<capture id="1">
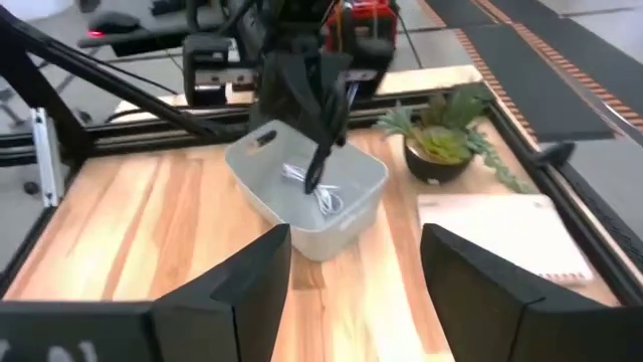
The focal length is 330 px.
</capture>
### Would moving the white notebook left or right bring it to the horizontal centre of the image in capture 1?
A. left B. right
A

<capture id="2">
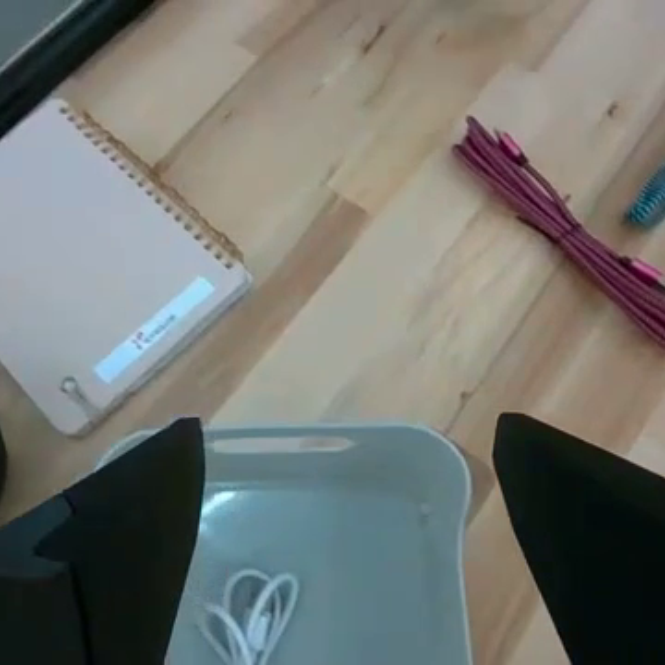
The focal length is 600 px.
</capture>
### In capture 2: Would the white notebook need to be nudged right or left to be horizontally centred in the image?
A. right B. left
A

